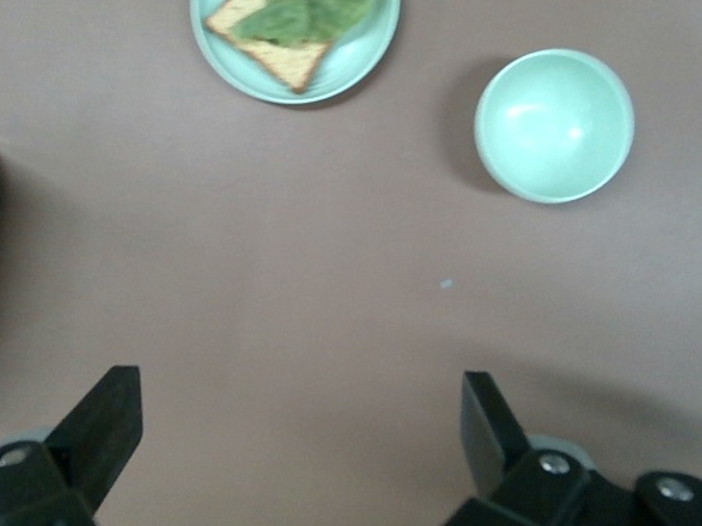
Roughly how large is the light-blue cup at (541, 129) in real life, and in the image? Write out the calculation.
Physical size ≈ 13.7 cm
Edges: (478, 151), (629, 101)
Size in the image = √((629 − 478)² + (151 − 101)²) = 159 px
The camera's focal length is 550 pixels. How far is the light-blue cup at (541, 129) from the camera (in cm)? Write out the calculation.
Depth = focal length × physical size / size in the image = 550 × 13.7 / 159 = 47.4 cm
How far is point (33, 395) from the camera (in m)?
0.566
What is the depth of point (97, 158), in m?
0.559
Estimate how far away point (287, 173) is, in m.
0.547
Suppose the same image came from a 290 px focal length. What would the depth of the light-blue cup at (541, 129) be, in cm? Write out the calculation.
Depth = focal length × physical size / size in the image = 290 × 13.7 / 159 = 25.0 cm
